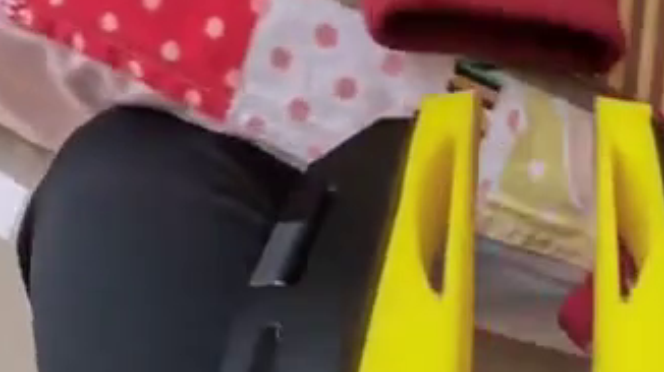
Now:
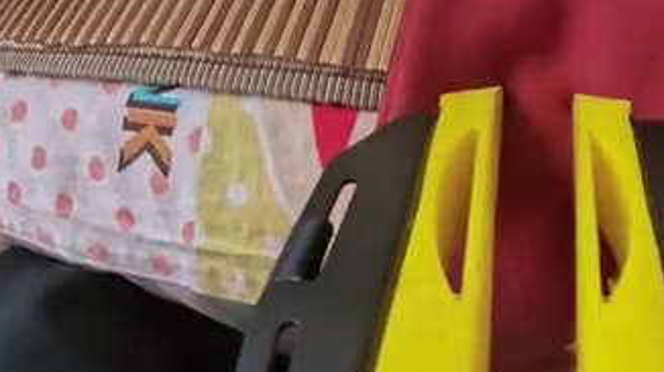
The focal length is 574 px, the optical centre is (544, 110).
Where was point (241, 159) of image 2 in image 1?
[534, 137]
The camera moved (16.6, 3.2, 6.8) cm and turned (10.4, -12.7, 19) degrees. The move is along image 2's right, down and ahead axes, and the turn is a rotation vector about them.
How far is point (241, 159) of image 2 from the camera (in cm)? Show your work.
Match in image 1: (534, 137)
Lens distortion: too large to triangulate
Depth ~ 17.9 cm
